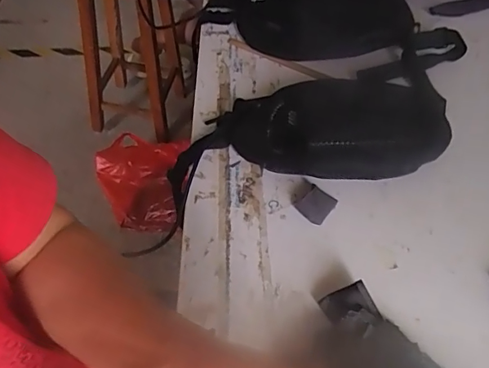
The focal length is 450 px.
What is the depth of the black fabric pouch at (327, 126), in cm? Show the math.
Endpoints: (230, 137), (451, 128)
Real size ≈ 27.6 cm
Size in the image = √((451 − 230)² + (137 − 128)²) = 221 px
Distance = focal length × real size / size in the image = 450 × 27.6 / 221 = 56.2 cm
